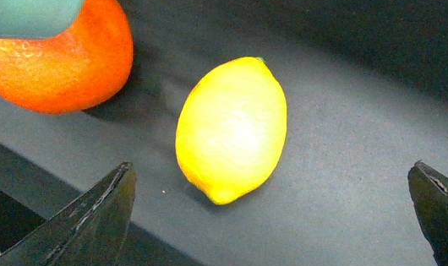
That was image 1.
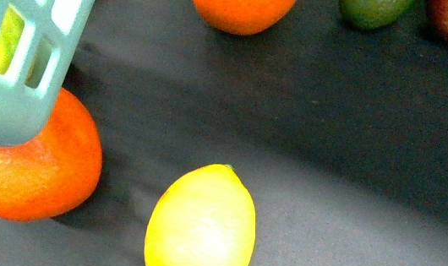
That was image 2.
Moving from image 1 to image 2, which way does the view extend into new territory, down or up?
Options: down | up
up
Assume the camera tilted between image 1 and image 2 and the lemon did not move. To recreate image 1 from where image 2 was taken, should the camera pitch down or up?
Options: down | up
down
